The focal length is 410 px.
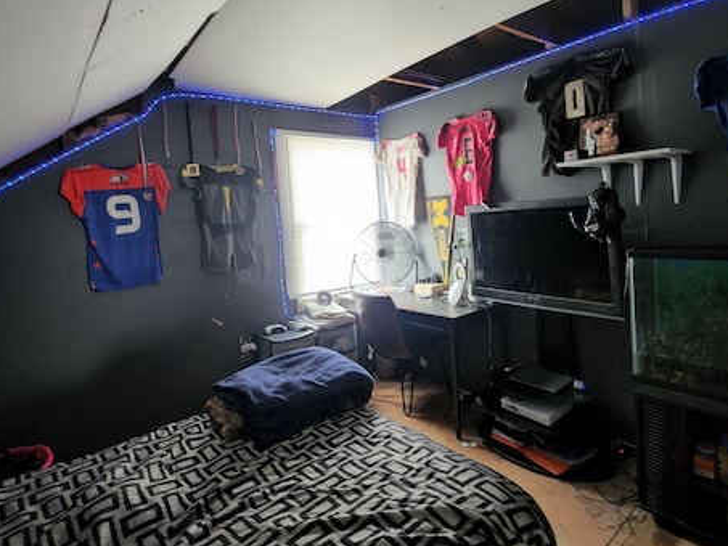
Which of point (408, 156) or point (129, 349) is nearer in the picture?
point (129, 349)

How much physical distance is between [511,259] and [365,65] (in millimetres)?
1534

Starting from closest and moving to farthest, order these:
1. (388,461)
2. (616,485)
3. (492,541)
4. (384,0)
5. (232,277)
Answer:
1. (492,541)
2. (388,461)
3. (384,0)
4. (616,485)
5. (232,277)

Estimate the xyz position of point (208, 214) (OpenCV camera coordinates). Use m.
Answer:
(-1.10, -0.43, 2.88)

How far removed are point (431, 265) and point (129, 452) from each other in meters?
2.45

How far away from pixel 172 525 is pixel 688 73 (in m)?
2.81

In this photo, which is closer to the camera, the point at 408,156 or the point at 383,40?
the point at 383,40

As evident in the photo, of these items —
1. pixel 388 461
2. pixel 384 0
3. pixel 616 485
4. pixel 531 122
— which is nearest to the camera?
pixel 388 461

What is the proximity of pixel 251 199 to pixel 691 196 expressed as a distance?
269 cm

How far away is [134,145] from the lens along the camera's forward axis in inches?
103

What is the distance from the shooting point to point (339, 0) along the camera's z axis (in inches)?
69.7

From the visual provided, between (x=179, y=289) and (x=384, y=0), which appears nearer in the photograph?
(x=384, y=0)

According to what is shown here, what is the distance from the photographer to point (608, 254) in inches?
80.6

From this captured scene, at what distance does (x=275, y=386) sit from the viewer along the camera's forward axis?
5.52 feet

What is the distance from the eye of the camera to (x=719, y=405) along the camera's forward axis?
166 centimetres

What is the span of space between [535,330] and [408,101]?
2.09m

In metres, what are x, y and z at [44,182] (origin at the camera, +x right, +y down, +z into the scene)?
(-1.84, -0.53, 2.34)

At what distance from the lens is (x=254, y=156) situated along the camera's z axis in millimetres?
3128

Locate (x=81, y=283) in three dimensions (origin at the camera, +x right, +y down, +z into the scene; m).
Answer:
(-1.70, 0.05, 2.49)

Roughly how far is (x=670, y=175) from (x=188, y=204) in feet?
9.51

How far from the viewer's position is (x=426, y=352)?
3379mm

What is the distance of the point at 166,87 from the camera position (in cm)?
268

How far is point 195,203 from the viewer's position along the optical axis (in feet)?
9.48
